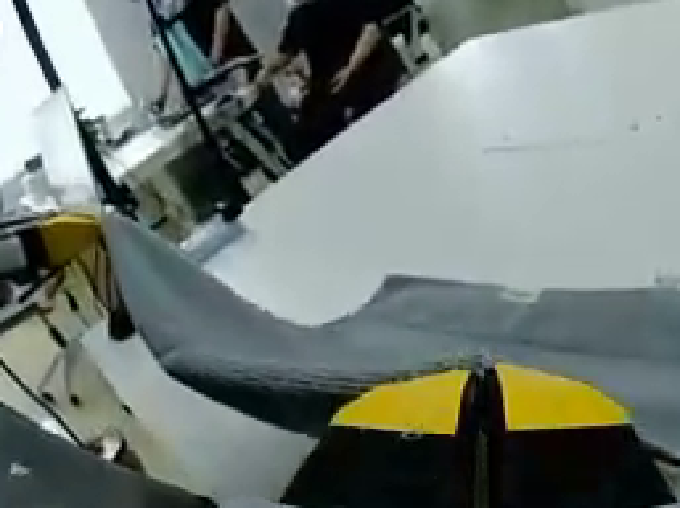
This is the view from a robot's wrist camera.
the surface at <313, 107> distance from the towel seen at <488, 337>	91in
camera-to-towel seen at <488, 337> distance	17in
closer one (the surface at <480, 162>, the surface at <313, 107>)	the surface at <480, 162>
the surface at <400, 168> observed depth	33in
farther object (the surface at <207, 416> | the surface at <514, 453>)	the surface at <207, 416>
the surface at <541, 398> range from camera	4in
